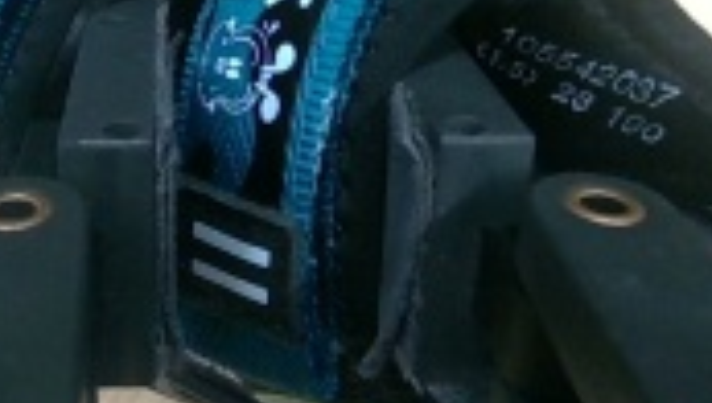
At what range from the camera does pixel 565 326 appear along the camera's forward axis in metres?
0.07

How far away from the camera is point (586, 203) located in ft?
0.28

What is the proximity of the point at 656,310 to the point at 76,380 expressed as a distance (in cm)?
4.2

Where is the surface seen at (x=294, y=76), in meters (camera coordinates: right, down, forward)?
(-0.007, -0.013, 0.092)

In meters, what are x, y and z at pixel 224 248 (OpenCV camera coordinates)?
(-0.014, 0.005, 0.097)

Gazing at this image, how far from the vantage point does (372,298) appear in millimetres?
100

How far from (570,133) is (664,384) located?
0.06 m

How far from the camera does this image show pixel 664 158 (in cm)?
10.8

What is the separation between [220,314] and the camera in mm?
101

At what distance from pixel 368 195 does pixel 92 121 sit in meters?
0.03

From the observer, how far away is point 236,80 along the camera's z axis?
3.72 inches

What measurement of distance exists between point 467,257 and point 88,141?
38mm

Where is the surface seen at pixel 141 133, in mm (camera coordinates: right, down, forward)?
(-20, -6, 83)

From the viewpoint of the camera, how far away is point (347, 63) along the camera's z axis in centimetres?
9.1

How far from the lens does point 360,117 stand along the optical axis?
0.10 metres

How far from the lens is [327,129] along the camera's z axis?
0.298 feet

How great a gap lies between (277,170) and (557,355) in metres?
0.03
